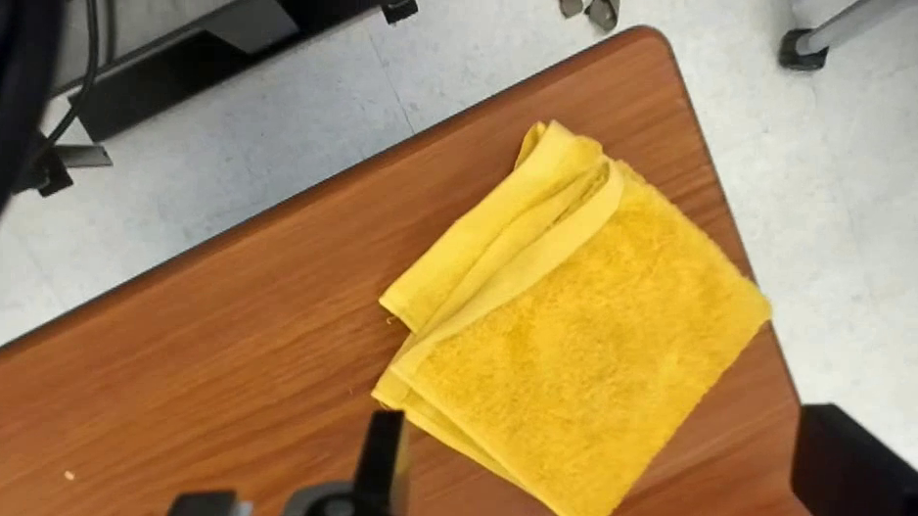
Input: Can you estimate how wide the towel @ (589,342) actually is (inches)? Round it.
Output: 7 in
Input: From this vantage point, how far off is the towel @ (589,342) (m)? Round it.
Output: 0.41 m
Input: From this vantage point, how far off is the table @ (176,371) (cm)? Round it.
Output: 40 cm
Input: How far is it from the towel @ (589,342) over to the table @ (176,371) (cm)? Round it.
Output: 23 cm
